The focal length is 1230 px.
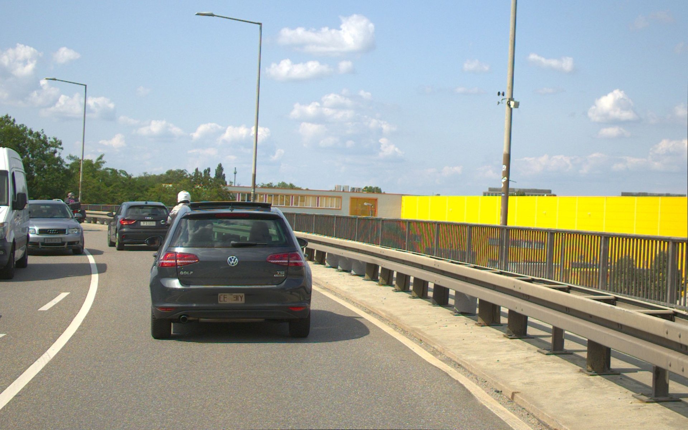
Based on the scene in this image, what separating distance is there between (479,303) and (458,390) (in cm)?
553

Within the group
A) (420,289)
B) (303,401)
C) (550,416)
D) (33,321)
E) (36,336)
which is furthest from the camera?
(420,289)

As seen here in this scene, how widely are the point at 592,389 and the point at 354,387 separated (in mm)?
1971

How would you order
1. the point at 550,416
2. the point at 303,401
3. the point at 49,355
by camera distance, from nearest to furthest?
the point at 550,416, the point at 303,401, the point at 49,355

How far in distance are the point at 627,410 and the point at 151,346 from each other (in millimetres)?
5790

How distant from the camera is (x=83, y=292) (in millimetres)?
19426

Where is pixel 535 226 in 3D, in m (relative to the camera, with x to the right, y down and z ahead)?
(3.42, 0.28, 21.71)

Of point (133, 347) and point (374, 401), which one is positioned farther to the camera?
point (133, 347)

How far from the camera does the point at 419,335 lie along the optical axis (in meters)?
13.6

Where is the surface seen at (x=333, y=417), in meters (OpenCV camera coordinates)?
(-0.06, 1.43, 8.55)

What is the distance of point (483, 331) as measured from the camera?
13.2 m

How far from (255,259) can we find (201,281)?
1.89 ft

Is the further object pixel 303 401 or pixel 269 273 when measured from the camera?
pixel 269 273

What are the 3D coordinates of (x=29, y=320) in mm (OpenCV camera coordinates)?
(-3882, 1349, 15244)

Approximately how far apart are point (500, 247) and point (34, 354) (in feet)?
44.2

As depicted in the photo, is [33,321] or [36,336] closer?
[36,336]

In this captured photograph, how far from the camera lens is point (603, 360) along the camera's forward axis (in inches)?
385

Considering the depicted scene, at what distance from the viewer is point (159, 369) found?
10.9m

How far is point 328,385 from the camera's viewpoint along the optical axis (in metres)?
10.1

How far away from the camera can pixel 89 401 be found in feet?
30.2

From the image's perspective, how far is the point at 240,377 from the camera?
10364 millimetres

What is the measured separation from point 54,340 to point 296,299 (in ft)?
9.02

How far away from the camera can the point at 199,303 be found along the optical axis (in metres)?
12.2
